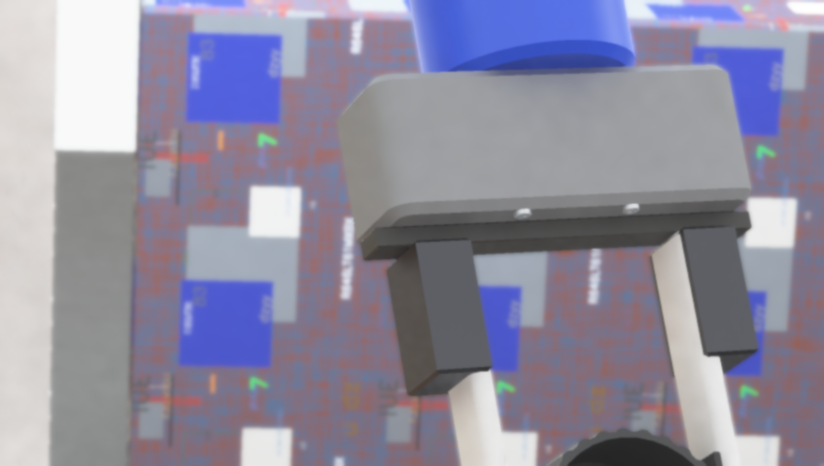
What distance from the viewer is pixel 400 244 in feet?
3.170

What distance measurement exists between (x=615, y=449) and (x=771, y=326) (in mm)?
2815

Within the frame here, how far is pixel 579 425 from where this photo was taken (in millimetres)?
3774

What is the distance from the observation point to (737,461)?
97.6 cm

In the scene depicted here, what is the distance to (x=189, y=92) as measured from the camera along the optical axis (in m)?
3.645

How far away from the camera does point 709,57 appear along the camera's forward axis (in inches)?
145.22

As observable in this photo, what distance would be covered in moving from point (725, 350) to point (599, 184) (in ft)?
0.196

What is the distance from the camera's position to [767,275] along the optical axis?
12.312 feet

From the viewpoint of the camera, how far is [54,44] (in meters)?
1.776

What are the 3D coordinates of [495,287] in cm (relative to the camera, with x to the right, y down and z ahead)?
(9.0, 5.9, 372.8)

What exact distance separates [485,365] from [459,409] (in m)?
0.017

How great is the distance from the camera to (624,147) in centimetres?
98.7

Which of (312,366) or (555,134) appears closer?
(555,134)

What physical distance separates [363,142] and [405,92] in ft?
0.064

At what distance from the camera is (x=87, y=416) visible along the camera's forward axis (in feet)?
14.241

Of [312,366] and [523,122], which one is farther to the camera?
[312,366]

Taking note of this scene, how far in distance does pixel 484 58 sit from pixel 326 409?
2.776m

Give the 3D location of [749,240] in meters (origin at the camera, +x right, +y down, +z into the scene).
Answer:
(0.367, 0.008, 3.741)

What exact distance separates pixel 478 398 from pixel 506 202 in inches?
2.24

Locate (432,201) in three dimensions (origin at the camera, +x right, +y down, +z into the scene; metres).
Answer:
(0.006, -0.009, 0.960)
